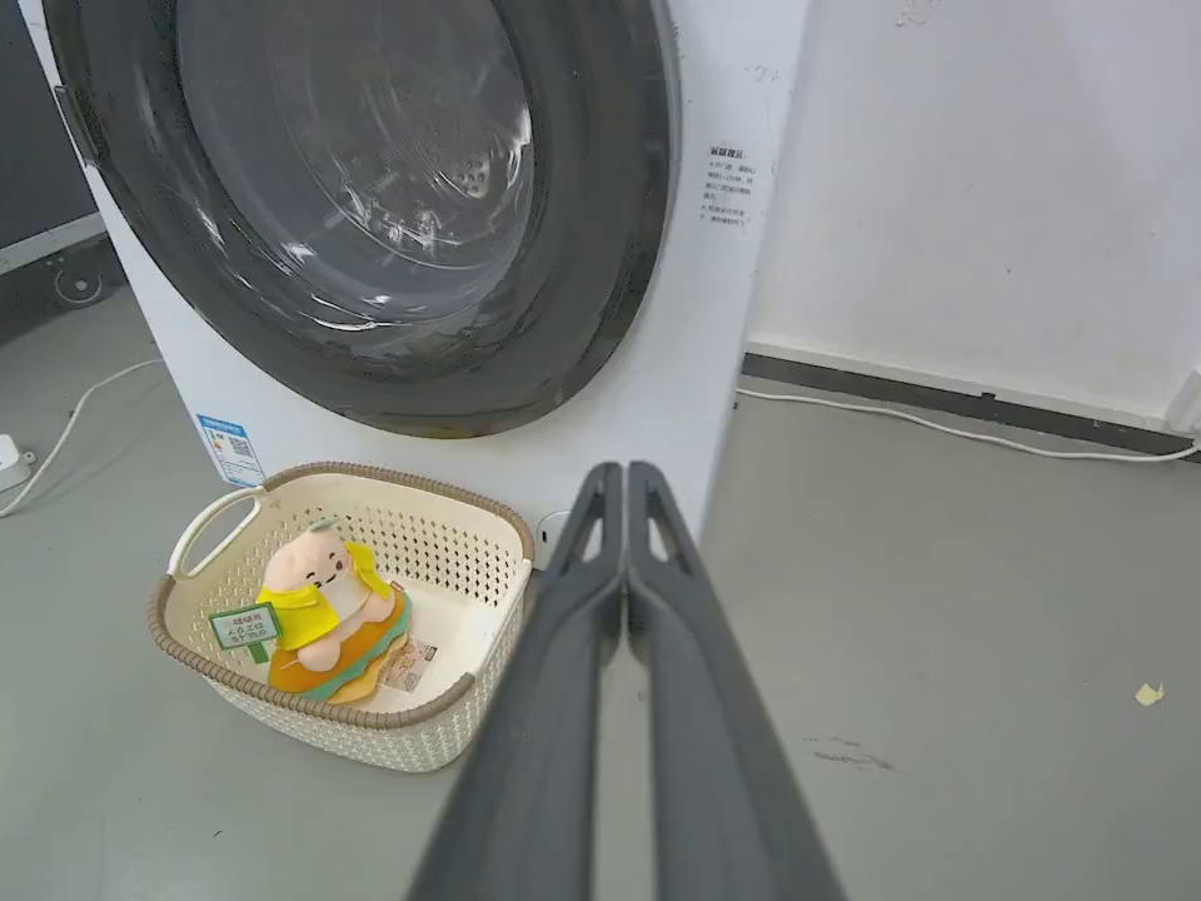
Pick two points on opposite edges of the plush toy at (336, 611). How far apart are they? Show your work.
Actual span ≈ 13.7 cm
Opposite edges: (260, 593), (405, 629)
Span in the image = √((405 − 260)² + (629 − 593)²) = 149 px
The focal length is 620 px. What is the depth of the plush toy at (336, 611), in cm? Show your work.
Depth = focal length × actual span ÷ span in the image = 620 × 13.7 ÷ 149 = 57.0 cm
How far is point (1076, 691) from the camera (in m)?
0.639
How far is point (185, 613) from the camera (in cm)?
52.3
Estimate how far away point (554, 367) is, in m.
0.453
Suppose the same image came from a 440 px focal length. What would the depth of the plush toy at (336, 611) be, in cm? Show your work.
Depth = focal length × actual span ÷ span in the image = 440 × 13.7 ÷ 149 = 40.5 cm
